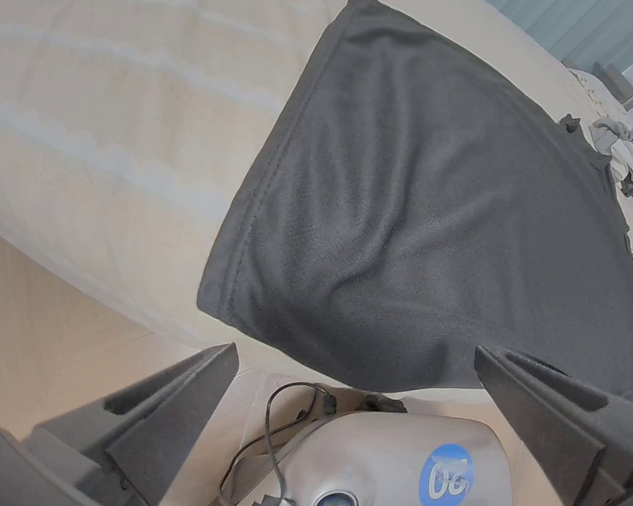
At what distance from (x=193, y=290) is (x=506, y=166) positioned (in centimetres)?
25.7

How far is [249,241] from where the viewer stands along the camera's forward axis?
0.395 feet

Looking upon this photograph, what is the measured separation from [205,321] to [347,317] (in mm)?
68

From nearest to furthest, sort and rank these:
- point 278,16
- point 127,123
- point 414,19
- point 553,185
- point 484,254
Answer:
1. point 127,123
2. point 484,254
3. point 278,16
4. point 553,185
5. point 414,19

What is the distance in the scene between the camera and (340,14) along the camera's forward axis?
19.5 cm

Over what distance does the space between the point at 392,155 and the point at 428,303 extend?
0.092 m

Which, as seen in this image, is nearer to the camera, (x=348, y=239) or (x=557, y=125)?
(x=348, y=239)

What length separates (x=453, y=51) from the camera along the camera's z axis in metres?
0.239

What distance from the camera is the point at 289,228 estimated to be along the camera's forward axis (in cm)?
12.6

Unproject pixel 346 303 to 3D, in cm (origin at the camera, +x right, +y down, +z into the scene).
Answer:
(1.4, 2.5, 12.4)

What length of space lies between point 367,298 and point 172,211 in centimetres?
10.3

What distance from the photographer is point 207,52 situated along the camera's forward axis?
0.475ft

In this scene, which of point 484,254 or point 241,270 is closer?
point 241,270

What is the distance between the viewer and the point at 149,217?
11.2 centimetres

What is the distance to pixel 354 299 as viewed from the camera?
12.5 cm

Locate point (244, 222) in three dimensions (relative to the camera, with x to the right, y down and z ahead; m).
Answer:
(-0.034, -0.014, 0.122)

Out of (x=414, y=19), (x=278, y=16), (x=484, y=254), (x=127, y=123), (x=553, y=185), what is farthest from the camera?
(x=414, y=19)

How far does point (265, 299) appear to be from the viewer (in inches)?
4.72

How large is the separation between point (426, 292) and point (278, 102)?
14.5cm

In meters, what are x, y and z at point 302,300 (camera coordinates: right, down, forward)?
(-0.007, 0.022, 0.122)

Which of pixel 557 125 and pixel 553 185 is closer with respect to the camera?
pixel 553 185

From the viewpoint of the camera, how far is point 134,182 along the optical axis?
112 millimetres

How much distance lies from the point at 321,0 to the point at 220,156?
0.241m
